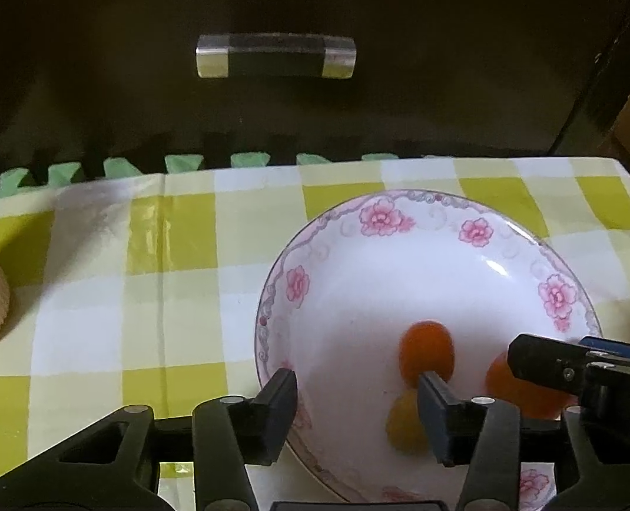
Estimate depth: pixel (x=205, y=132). 28cm.
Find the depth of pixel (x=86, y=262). 24cm.
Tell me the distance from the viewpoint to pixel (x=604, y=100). 27cm.
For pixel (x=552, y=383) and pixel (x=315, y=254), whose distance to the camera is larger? Pixel (x=315, y=254).
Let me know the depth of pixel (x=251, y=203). 27cm.
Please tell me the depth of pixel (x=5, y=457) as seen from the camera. 17cm.
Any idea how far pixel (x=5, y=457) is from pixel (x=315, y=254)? 20cm.
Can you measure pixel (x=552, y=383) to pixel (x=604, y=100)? 25cm.
